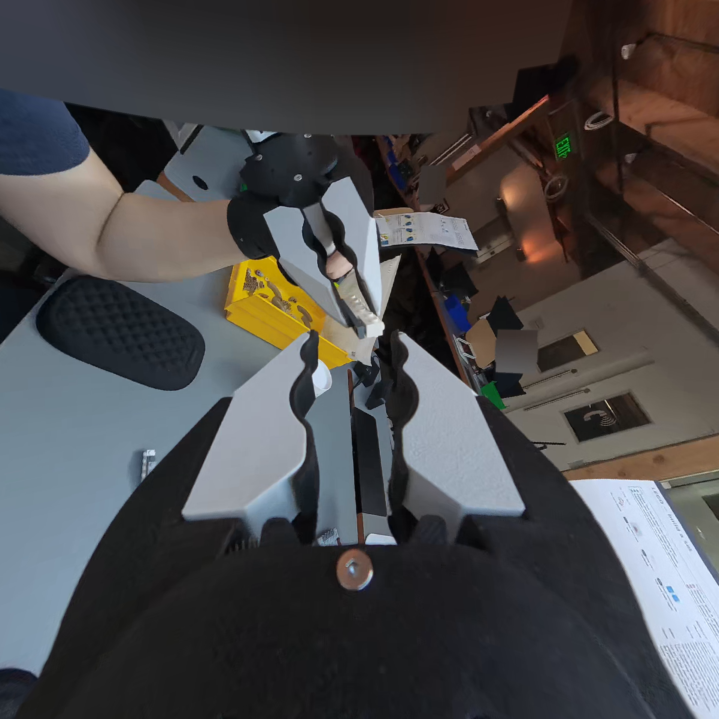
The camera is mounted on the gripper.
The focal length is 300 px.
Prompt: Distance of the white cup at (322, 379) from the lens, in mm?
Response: 525 millimetres

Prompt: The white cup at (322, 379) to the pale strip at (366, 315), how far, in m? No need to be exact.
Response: 0.36 metres

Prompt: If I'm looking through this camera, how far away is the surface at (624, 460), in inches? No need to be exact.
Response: 86 inches

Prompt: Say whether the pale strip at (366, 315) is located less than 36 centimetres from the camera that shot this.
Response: Yep

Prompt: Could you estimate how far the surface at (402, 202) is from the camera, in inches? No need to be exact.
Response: 170 inches

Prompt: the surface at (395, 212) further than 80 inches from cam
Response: Nope

